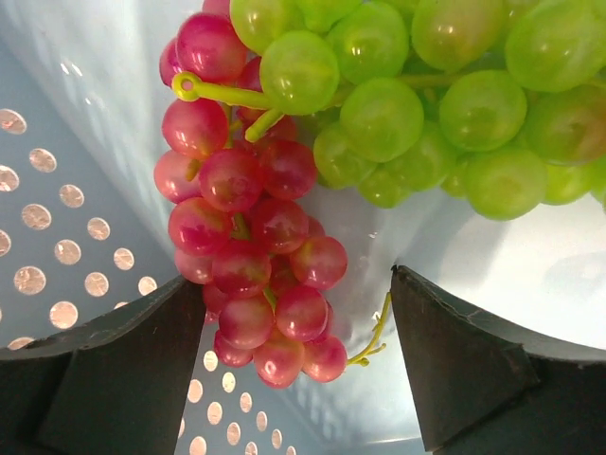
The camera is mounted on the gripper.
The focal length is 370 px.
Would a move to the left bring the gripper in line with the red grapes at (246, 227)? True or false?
True

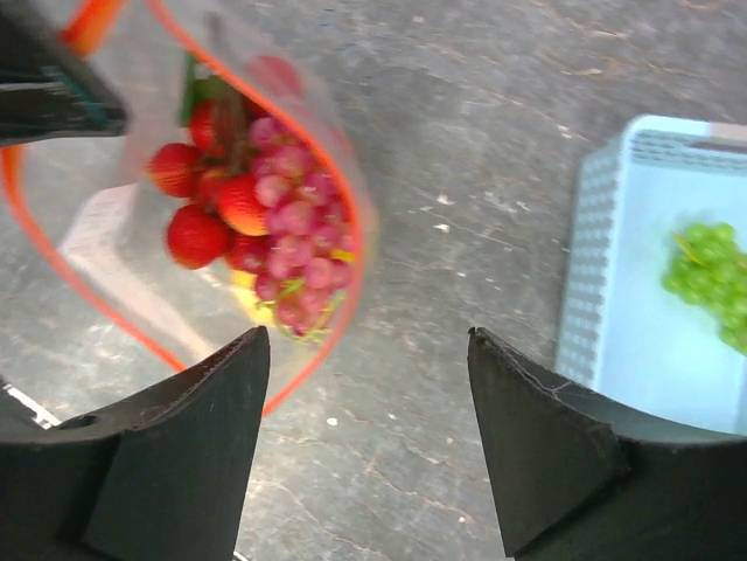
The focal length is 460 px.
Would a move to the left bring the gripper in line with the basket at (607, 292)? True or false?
False

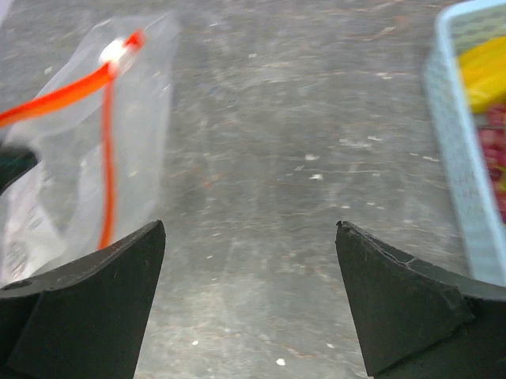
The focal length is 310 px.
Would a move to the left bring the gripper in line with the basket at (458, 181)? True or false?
False

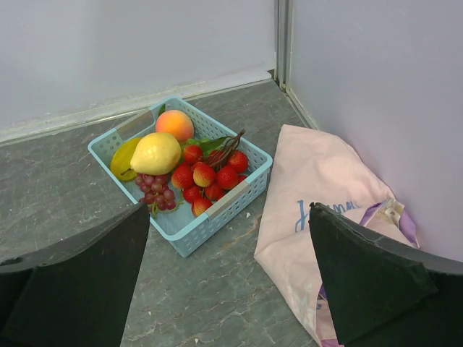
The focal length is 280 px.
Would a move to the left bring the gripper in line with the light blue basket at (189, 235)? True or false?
True

